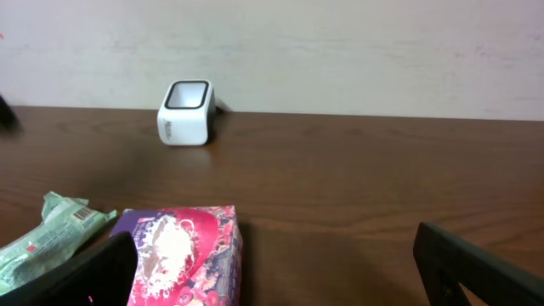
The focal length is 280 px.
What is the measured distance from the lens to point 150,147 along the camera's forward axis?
1.625 feet

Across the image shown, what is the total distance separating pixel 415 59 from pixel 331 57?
0.160 meters

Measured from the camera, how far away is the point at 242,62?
1.869 ft

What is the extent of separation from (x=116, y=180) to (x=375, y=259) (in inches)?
14.50

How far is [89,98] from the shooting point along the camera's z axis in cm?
66.0

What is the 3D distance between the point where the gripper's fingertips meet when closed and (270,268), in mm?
202

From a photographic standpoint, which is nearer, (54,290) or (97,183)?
(54,290)

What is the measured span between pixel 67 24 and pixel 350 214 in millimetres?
674

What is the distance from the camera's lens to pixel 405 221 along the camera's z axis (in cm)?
32.8

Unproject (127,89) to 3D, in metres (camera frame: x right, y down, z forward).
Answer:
(-0.330, -0.144, 0.635)

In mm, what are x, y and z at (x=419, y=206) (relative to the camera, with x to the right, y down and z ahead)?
(190, 70, 348)

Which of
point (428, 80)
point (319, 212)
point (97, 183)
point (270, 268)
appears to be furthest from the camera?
point (428, 80)

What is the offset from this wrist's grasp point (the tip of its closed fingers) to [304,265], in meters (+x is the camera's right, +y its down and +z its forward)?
(0.036, 0.081, 0.186)

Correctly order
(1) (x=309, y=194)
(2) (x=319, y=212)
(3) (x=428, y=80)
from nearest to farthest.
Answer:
1. (2) (x=319, y=212)
2. (1) (x=309, y=194)
3. (3) (x=428, y=80)

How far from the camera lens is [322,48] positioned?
0.537m

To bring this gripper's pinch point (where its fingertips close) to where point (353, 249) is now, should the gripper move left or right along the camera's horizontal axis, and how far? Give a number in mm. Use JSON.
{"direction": "right", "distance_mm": 90}

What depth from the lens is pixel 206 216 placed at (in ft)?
0.872

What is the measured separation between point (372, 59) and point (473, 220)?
13.28 inches

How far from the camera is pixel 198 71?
591 millimetres

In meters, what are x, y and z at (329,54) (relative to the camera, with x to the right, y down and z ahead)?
(0.118, -0.191, 0.540)

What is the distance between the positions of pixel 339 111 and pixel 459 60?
0.238 meters

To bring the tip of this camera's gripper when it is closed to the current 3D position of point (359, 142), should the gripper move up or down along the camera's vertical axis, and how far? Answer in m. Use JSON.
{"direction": "up", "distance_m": 0.052}

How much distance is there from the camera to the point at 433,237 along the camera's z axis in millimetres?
83

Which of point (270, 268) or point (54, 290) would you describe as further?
point (270, 268)

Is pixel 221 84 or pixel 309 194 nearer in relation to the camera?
pixel 309 194

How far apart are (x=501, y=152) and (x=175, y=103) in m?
0.562

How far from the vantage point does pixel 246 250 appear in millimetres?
299
